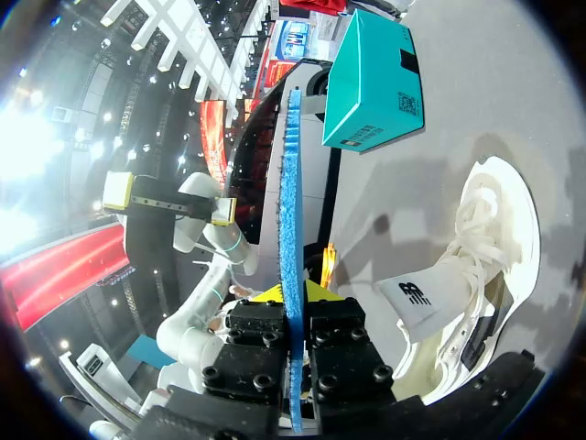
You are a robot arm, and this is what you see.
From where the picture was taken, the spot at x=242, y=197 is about 2.62 meters away.
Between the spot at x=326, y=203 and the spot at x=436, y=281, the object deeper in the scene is the spot at x=326, y=203.
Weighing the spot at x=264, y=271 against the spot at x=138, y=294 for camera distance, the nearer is the spot at x=264, y=271.
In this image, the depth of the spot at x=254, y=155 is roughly 2.54 meters.
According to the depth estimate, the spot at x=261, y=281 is 2.73 meters from the camera.
